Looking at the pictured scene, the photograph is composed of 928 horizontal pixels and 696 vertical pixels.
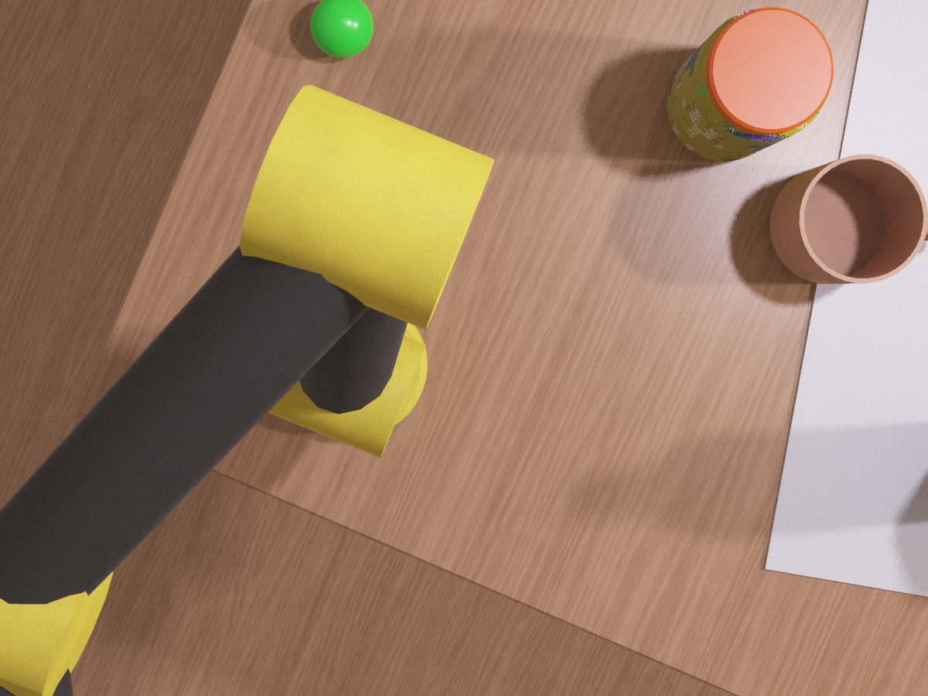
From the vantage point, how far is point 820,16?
935 mm

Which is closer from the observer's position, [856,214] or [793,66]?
[793,66]

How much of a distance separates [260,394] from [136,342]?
423 mm

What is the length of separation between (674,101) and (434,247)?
1.465 feet

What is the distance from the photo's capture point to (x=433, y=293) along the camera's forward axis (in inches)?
19.91

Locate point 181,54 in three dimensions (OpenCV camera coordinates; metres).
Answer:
(-0.352, -0.365, 1.663)

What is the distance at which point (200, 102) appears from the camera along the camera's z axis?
1666mm

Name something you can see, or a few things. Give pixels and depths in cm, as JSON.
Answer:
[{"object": "jar", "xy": [751, 84], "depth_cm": 78.9}]

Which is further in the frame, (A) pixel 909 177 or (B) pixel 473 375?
(B) pixel 473 375

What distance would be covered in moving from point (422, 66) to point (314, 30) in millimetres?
81

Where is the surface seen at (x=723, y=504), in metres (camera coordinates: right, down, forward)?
(0.184, 0.111, 0.949)

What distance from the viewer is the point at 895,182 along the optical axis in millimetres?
880

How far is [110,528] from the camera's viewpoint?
0.574m

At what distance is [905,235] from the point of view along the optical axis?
0.887 m

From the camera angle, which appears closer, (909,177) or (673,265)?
(909,177)

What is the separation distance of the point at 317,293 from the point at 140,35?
124.8 centimetres

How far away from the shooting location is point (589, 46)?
935 millimetres

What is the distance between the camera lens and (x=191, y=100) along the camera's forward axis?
1666 millimetres
